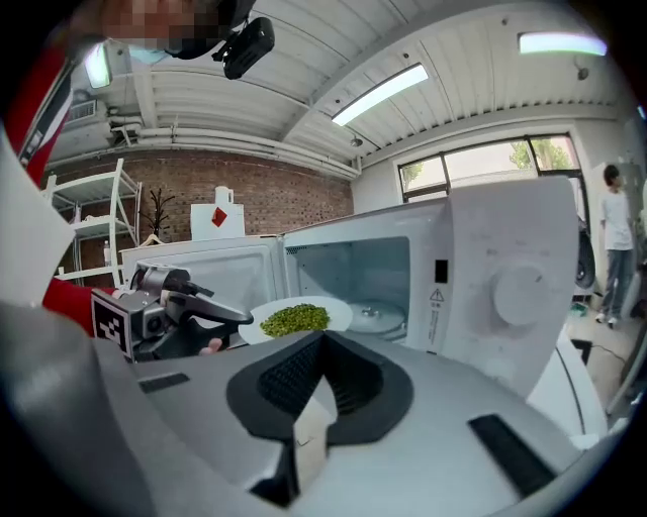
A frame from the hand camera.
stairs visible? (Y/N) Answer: N
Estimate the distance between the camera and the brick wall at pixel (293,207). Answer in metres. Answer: Depth: 2.45 metres.
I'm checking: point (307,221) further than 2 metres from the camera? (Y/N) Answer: Y
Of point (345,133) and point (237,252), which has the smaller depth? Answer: Should be point (237,252).
